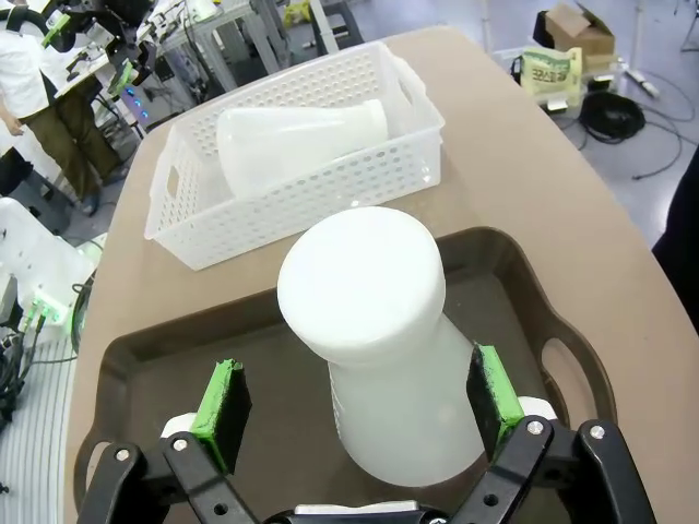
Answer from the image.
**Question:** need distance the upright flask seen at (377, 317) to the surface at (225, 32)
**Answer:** ~110.5 inches

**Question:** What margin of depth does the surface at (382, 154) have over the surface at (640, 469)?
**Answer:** ~5.3 inches

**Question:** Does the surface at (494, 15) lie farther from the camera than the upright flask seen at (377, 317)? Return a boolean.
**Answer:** true

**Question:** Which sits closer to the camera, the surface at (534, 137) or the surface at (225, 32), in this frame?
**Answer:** the surface at (534, 137)

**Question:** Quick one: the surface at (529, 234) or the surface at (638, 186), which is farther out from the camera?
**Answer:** the surface at (638, 186)

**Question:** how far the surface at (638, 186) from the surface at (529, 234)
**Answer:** ~58.1 inches

